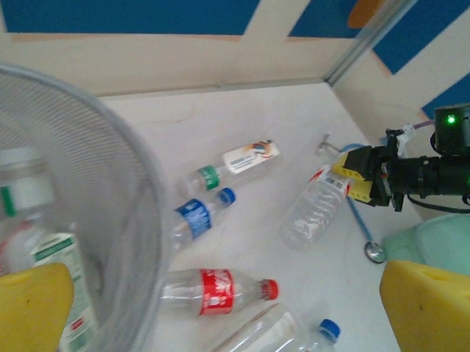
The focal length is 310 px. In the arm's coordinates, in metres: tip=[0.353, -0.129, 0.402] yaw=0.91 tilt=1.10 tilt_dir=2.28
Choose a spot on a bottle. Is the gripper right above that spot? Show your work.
Bottle: pixel (312, 210)
Going straight down, the gripper lands at: (157, 325)
Error right in the picture ≈ 0.273 m
Error up in the picture ≈ 0.205 m
Picture right, in the arm's axes = (cos(yaw), sin(yaw)) = (cos(0.91), sin(0.91)) = (0.614, 0.790)
Picture up, in the arm's axes = (-sin(yaw), cos(yaw)) = (-0.790, 0.614)
Move = error right * picture right + error up * picture up = 0.273 * (0.614, 0.790) + 0.205 * (-0.790, 0.614) = (0.006, 0.342) m
New position = tip + move = (0.353, -0.129) + (0.006, 0.342) = (0.359, 0.213) m
Distance to move = sqrt(0.006^2 + 0.342^2) = 0.342 m
Lined up (within 0.02 m)? 0.342 >= 0.02, so no
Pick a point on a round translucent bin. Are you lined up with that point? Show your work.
Round translucent bin: pixel (102, 211)
Going straight down, the gripper lands at: (157, 325)
Error right in the picture ≈ -0.047 m
Error up in the picture ≈ 0.111 m
Picture right, in the arm's axes = (cos(yaw), sin(yaw)) = (cos(0.91), sin(0.91)) = (0.614, 0.790)
Picture up, in the arm's axes = (-sin(yaw), cos(yaw)) = (-0.790, 0.614)
Move = error right * picture right + error up * picture up = -0.047 * (0.614, 0.790) + 0.111 * (-0.790, 0.614) = (-0.117, 0.031) m
New position = tip + move = (0.353, -0.129) + (-0.117, 0.031) = (0.236, -0.098) m
Distance to move = sqrt((-0.117)^2 + 0.031^2) = 0.121 m
Lined up (within 0.02 m)? 0.121 >= 0.02, so no
